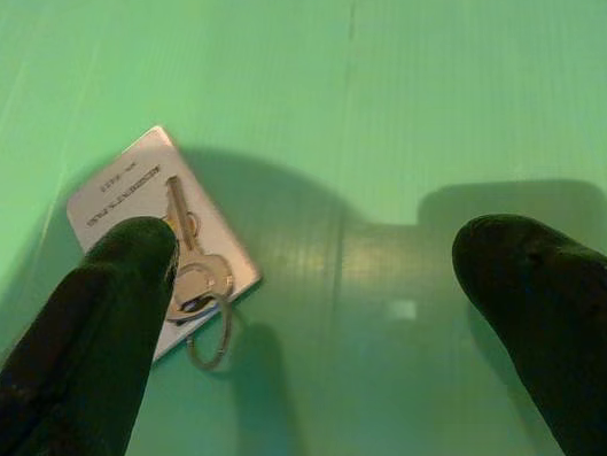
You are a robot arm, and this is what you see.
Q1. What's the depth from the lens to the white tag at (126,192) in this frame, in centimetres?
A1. 16.8 centimetres

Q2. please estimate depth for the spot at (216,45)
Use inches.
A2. 7.2 inches

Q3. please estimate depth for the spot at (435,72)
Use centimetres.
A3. 15.1 centimetres

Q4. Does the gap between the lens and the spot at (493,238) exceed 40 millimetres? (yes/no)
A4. Yes

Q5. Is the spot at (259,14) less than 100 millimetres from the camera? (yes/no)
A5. No

